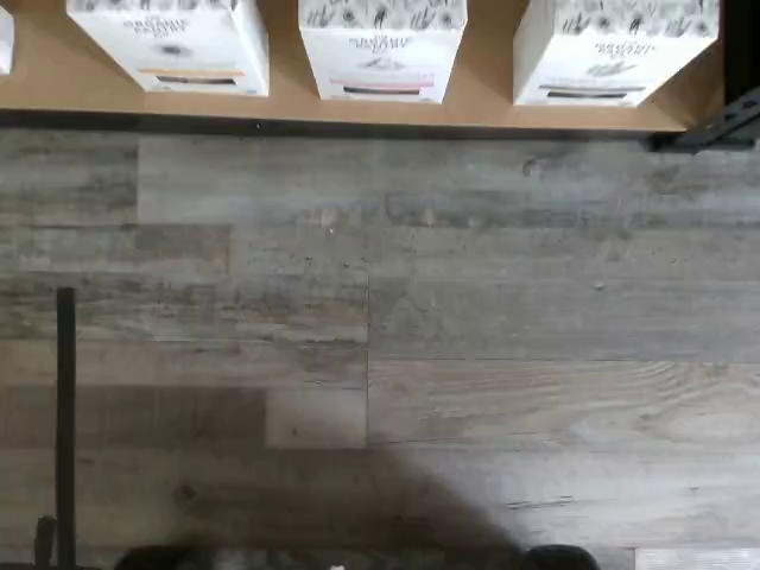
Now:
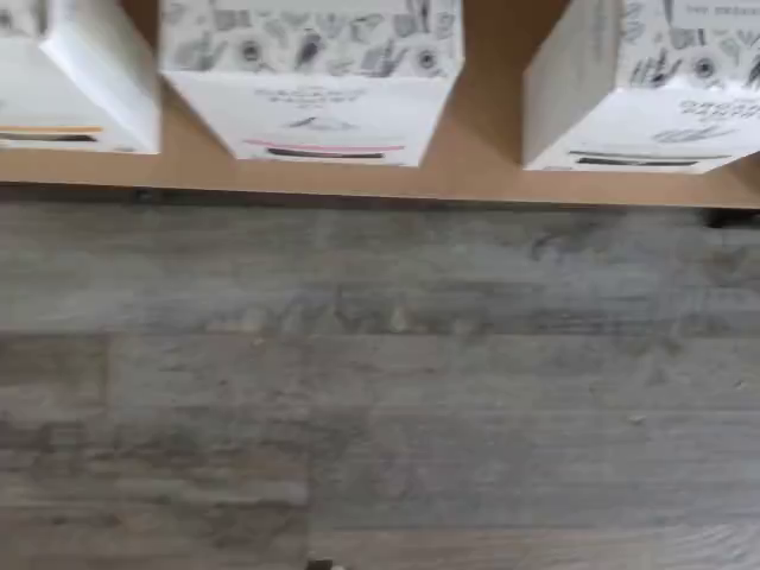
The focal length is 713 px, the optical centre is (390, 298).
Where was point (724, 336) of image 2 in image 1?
[662, 228]
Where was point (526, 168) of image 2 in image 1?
[515, 103]
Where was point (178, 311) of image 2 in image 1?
[277, 210]
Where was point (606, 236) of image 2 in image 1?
[577, 157]
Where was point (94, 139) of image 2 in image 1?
[235, 82]
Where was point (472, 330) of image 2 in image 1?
[481, 224]
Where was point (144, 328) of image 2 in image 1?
[254, 221]
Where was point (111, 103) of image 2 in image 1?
[254, 55]
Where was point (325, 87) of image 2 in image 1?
[389, 36]
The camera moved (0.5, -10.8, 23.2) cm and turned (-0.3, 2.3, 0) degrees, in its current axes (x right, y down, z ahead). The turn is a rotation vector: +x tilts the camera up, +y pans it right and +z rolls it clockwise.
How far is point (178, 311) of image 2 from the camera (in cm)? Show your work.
Match in image 1: (277, 210)
Lens distortion: small
Corrected for the turn = (277, 210) rotated by (0.3, -2.3, 0) degrees = (247, 206)
Parallax in y = 206 - 311 = -105 px
Pixels from centre = 206 - 298 = -92 px
Depth = (focal length * move down - pixels from centre * move ahead) / parallax = (713 * (-10.8) - (-92) * 23.2) / (-105) = (-7700.4 - (-2134.4)) / (-105) = -5566 / (-105) = 53.0 cm
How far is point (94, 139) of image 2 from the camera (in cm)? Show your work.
Match in image 1: (235, 82)
Lens distortion: small
Corrected for the turn = (235, 82) rotated by (0.3, -2.3, 0) degrees = (204, 76)
Parallax in x = 204 - 94 = 110 px
Pixels from centre = 204 - 390 = -186 px
Depth = (focal length * move right - pixels from centre * move ahead) / parallax = (713 * 0.5 - (-186) * 23.2) / 110 = (356.5 - (-4315.2)) / 110 = 4671.7 / 110 = 42.5 cm
